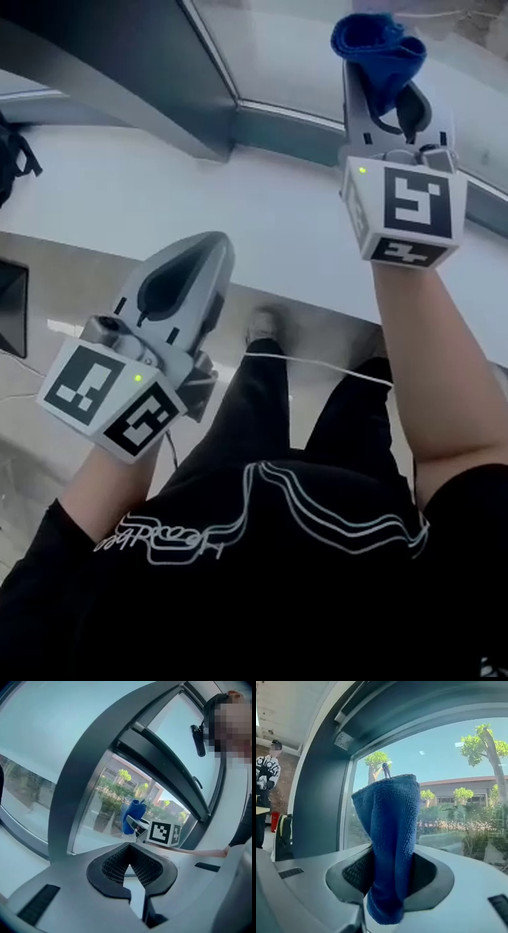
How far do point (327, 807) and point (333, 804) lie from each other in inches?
0.64

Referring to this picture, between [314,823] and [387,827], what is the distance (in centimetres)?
20.6

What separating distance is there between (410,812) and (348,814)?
0.701 ft

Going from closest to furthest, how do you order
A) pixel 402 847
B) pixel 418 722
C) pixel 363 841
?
1. pixel 402 847
2. pixel 418 722
3. pixel 363 841

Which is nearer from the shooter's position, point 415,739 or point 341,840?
point 415,739

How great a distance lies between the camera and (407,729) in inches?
5.43

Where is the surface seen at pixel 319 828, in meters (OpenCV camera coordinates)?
(-0.155, 0.053, 0.203)

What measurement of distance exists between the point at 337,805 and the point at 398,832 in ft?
0.700

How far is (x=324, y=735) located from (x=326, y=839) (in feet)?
0.893

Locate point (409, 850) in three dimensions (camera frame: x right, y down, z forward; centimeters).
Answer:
(2.2, 3.6, 6.9)

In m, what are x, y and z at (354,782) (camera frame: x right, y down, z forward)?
(-0.081, -0.070, 0.252)

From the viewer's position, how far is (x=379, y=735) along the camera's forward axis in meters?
0.173

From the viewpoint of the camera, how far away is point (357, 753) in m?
0.239

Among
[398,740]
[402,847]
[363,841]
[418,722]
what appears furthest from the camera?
[363,841]

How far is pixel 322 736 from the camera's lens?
18.3 centimetres

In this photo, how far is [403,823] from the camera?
0.235 feet

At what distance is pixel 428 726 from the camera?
11.5 centimetres

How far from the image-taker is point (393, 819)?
0.076 m

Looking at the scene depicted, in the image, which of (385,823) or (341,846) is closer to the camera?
(385,823)

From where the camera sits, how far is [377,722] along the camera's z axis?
144mm

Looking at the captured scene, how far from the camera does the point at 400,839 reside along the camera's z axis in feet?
0.233

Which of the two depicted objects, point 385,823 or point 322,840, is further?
point 322,840

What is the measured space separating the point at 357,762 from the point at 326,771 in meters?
0.095
